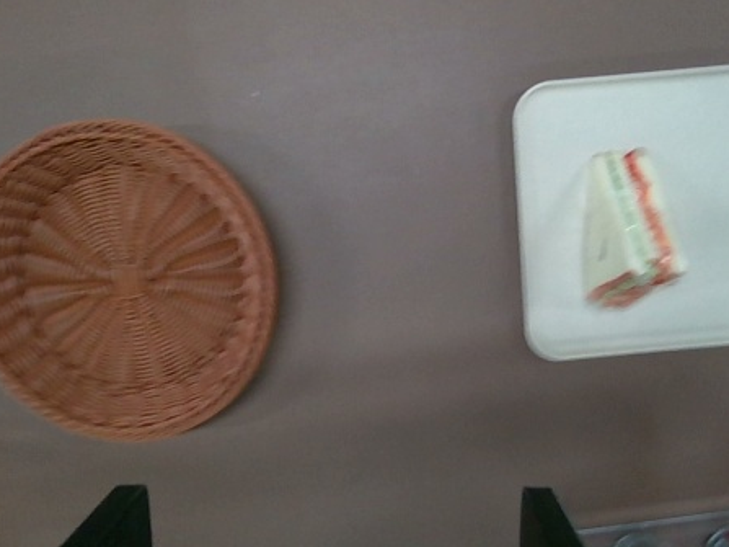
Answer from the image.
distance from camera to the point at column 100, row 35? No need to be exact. It's about 60 cm away.
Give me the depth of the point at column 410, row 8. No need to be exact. The point at column 410, row 8 sits about 59 cm away.
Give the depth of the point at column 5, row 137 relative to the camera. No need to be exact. 62 cm from the camera.
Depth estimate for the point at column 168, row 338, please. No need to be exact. About 62 cm.
